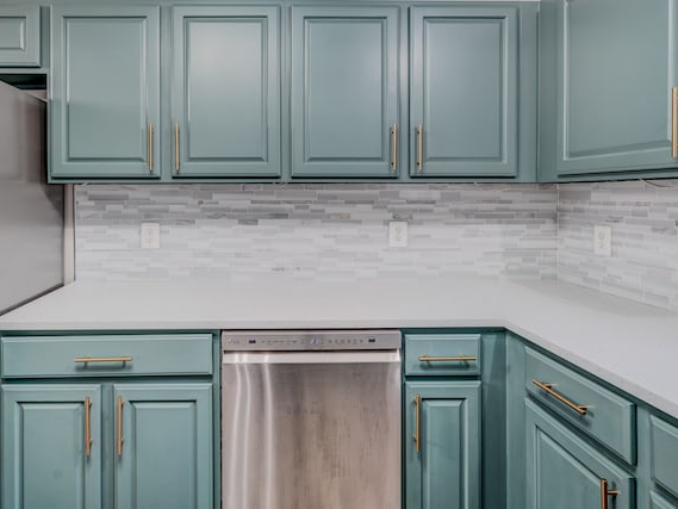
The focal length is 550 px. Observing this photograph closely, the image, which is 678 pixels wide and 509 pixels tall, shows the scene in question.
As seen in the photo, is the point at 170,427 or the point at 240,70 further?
the point at 240,70

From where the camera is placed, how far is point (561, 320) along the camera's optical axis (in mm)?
1686

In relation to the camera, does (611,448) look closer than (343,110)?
Yes

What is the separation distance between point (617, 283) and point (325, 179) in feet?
3.81

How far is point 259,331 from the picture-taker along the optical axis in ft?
5.68

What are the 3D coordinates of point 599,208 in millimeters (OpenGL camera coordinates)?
(1022, 182, -2163)

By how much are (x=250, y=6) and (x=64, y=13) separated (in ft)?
2.25

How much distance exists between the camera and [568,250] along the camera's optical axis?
239cm

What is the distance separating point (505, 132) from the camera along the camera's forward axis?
6.92 ft

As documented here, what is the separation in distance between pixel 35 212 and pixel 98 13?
2.55 ft

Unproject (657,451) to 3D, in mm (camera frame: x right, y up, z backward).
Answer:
(614, -379, -1067)

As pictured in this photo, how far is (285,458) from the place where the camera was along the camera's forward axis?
5.66 feet

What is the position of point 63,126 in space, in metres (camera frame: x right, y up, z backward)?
(-1.02, 0.47, -2.02)

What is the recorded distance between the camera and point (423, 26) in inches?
81.8

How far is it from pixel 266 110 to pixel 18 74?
0.94 metres

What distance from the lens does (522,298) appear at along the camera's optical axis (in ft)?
6.73

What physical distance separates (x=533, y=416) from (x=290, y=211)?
4.29 ft

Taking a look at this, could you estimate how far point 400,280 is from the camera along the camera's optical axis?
2.46 m

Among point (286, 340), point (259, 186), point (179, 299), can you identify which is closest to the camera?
point (286, 340)

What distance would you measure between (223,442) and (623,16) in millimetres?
1730

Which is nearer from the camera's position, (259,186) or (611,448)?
(611,448)

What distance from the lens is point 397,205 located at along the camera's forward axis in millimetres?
2438

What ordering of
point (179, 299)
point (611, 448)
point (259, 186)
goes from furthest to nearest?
point (259, 186)
point (179, 299)
point (611, 448)
